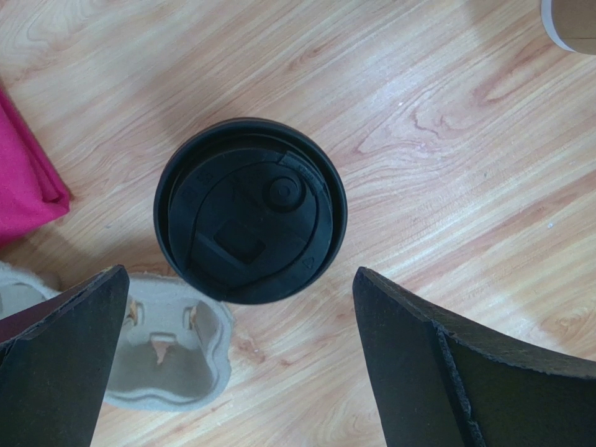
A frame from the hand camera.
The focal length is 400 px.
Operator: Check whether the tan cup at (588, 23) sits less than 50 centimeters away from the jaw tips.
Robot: Yes.
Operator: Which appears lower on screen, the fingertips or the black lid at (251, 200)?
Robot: The fingertips.
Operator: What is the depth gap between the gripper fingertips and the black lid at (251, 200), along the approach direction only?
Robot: 4 centimeters.
